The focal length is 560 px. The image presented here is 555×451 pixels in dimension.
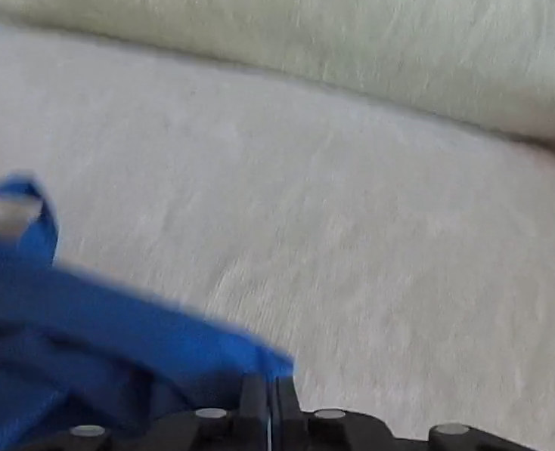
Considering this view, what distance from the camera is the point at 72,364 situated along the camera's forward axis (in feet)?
0.483

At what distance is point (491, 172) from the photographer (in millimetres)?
402

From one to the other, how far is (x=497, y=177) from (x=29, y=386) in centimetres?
35.6

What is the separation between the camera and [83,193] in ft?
0.911

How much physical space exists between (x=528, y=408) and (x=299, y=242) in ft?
0.435

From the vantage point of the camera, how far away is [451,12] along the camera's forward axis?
17.76 inches

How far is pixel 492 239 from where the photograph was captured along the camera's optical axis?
12.45 inches

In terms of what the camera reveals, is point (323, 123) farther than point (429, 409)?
Yes

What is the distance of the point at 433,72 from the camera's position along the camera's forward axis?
0.486 metres

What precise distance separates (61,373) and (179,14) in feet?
1.434

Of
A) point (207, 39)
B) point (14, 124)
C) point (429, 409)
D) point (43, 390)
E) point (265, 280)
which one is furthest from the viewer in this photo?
point (207, 39)

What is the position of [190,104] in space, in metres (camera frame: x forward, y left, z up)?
(0.399, 0.062, 0.088)

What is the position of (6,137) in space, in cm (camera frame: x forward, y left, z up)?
(31.8, 16.7, 5.6)

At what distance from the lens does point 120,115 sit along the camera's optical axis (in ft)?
1.199

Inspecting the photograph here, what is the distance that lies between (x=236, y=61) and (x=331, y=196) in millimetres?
246

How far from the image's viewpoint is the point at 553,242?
1.087 feet

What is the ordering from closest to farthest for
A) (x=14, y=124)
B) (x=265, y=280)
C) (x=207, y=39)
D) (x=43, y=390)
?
(x=43, y=390) < (x=265, y=280) < (x=14, y=124) < (x=207, y=39)

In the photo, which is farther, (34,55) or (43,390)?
(34,55)

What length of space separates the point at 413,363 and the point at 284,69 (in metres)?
0.358

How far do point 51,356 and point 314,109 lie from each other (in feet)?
1.080

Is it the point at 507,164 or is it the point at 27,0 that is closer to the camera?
the point at 507,164

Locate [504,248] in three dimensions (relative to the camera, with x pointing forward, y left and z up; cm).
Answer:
(31.0, -13.2, -1.2)

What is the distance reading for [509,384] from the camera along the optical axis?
0.213 meters
